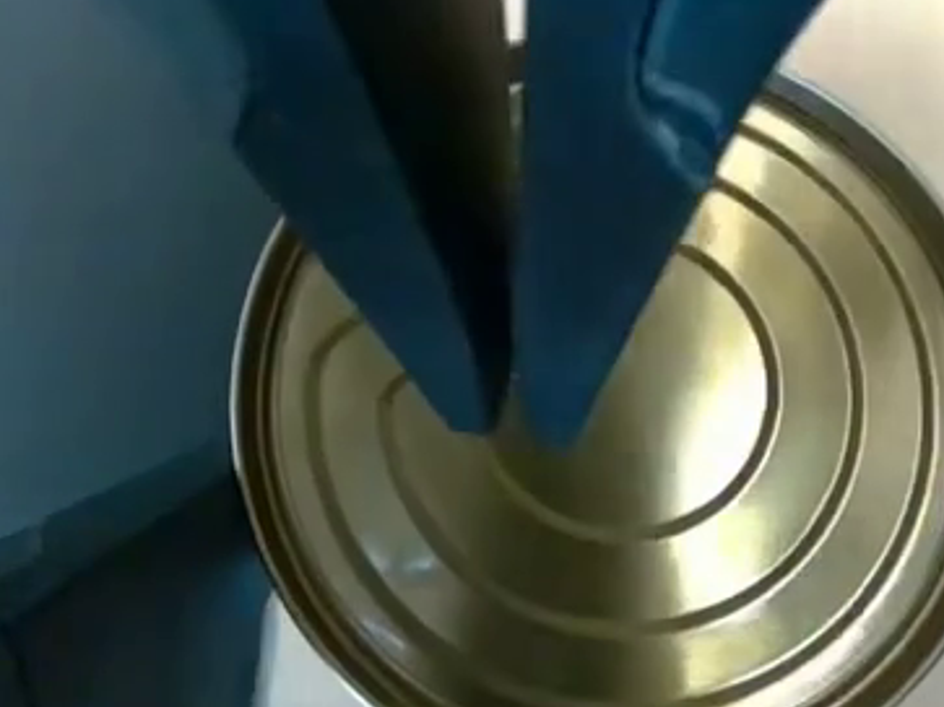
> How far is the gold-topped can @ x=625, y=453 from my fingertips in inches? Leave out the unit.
0.9
